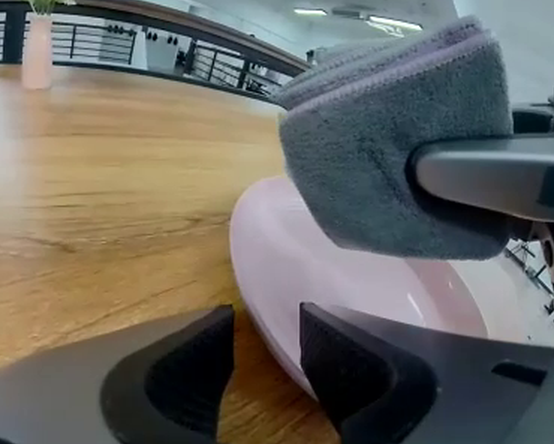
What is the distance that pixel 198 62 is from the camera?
14.470ft

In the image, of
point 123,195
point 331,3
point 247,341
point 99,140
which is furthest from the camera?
point 331,3

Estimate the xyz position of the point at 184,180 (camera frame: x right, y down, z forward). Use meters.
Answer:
(-0.094, -0.041, 0.215)

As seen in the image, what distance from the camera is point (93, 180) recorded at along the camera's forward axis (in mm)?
160

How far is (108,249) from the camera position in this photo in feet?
0.410

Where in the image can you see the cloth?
[384,159]

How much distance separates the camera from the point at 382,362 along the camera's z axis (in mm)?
54

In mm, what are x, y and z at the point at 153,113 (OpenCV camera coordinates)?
(-210, -181, 322)

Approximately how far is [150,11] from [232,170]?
701 mm

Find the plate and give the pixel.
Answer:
(277, 255)

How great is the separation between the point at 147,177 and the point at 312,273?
0.563 ft

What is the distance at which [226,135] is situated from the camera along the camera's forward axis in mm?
361

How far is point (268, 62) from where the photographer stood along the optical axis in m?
0.873

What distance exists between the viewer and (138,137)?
0.802 ft

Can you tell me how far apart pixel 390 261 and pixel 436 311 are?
64 mm

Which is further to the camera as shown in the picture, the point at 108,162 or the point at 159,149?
the point at 159,149

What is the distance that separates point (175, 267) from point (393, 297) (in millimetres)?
165

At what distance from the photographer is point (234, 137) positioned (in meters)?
0.368

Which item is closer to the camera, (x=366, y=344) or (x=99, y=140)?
(x=366, y=344)
